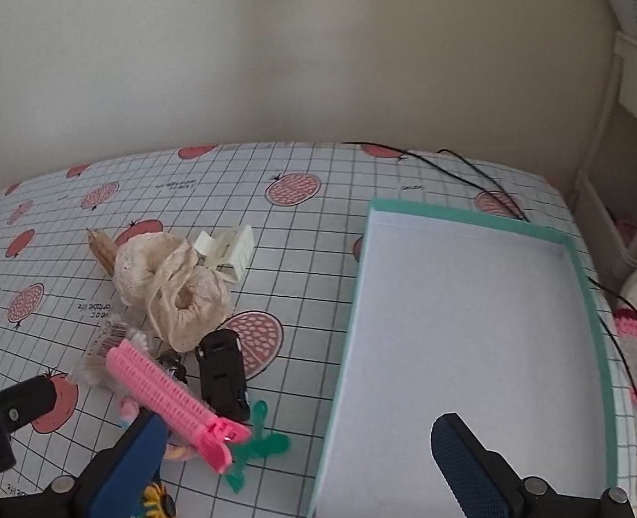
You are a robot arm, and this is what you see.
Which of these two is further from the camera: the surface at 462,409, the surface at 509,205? The surface at 509,205 is further.
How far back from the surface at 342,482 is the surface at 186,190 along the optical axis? 9.6 inches more distance.
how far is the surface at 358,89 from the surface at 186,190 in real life Straight line: 11.8 inches.
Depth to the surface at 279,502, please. Roughly 7.0 inches.
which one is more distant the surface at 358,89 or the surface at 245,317 Looks like the surface at 358,89.
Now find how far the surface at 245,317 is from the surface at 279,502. About 6.1 inches apart.
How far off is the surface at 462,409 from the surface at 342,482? It's about 4.0 inches.
